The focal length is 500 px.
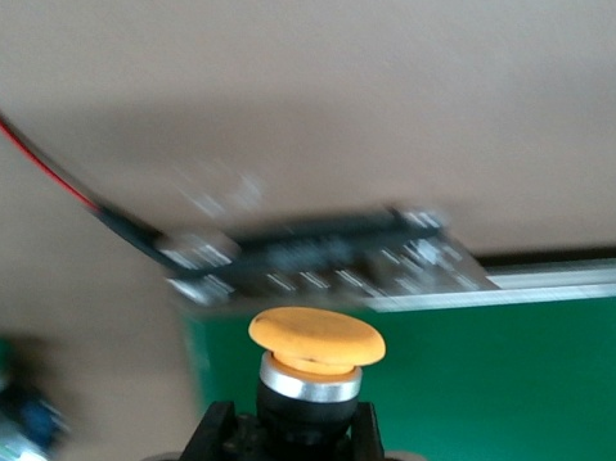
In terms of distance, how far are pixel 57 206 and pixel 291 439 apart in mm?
193

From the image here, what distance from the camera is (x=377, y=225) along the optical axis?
0.757ft

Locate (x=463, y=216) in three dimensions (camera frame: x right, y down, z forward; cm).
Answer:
(8.3, -0.8, 26.4)

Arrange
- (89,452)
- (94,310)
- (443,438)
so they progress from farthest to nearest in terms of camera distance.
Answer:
(89,452) → (94,310) → (443,438)

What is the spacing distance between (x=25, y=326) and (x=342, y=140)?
20.8 centimetres

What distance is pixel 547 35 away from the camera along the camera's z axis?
235mm

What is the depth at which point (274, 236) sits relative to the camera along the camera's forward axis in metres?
0.222

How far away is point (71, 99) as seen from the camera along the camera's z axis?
244 millimetres

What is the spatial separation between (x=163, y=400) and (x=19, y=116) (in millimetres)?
177

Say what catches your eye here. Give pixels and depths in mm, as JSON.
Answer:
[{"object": "yellow-capped button", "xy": [314, 366], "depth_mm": 133}]

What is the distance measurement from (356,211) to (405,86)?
0.220 ft

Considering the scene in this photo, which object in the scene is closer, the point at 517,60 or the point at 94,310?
the point at 517,60

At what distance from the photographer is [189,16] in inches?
9.13

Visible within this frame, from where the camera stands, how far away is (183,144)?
25.1 centimetres

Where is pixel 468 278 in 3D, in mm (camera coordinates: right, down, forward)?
(71, 21, 218)

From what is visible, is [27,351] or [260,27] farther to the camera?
[27,351]

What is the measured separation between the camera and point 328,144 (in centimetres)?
25.2

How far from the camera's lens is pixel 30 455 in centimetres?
28.2
